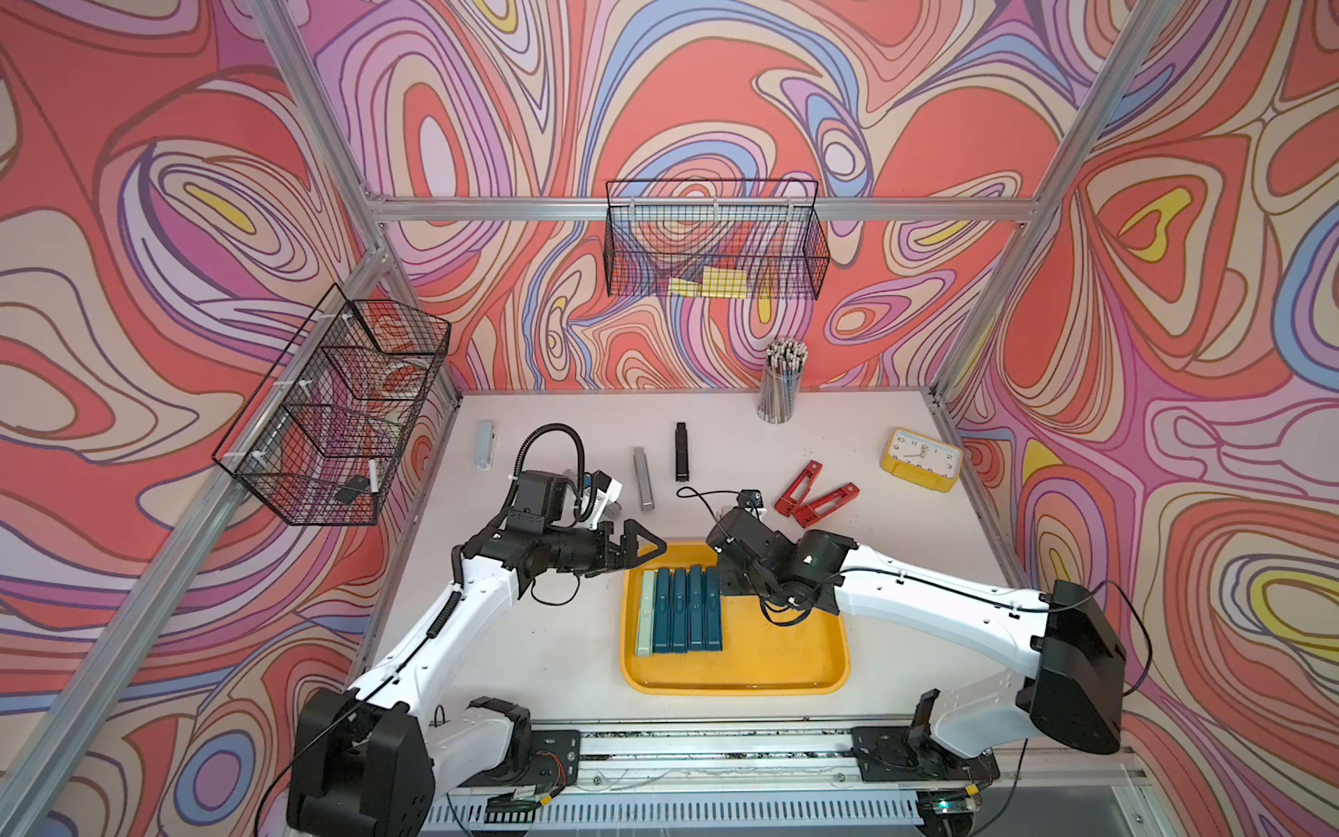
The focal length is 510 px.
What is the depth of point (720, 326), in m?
1.14
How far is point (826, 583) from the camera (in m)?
0.53
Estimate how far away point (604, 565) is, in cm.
68.0
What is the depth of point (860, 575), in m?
0.53
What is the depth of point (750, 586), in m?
0.67
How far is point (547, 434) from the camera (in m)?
0.66
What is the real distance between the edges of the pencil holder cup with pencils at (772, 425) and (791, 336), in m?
0.21
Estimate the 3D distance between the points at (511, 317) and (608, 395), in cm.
28.9
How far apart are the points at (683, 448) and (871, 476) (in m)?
0.40
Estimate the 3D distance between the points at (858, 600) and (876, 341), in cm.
80.0
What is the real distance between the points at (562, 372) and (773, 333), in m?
0.50
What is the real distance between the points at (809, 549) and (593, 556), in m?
0.29
